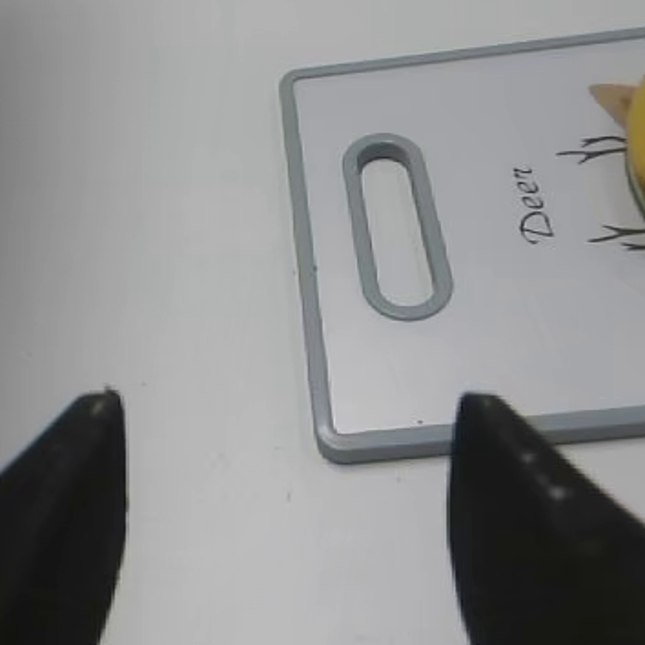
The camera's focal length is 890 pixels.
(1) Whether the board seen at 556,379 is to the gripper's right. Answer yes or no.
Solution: yes
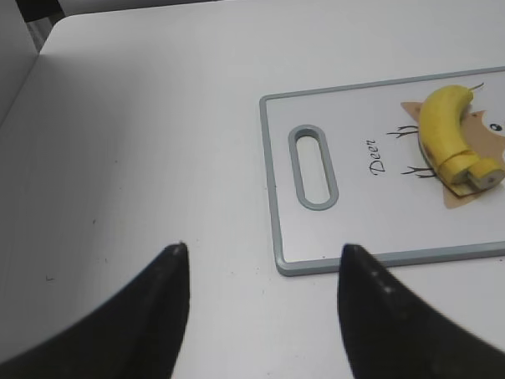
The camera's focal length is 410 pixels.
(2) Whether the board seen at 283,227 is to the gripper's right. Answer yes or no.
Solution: yes
